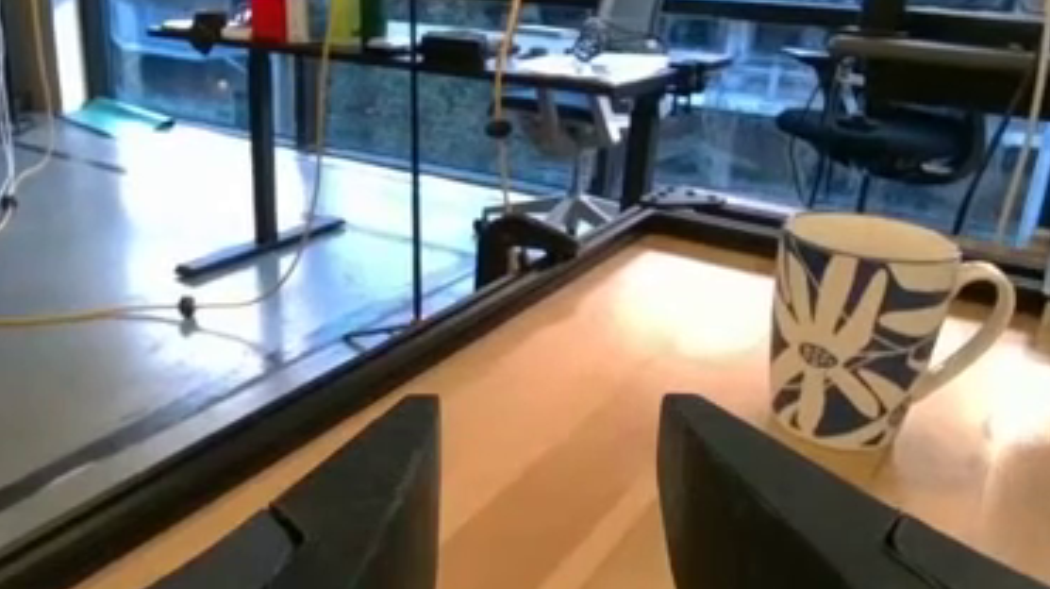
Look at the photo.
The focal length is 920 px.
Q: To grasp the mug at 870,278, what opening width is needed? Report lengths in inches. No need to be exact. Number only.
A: 4
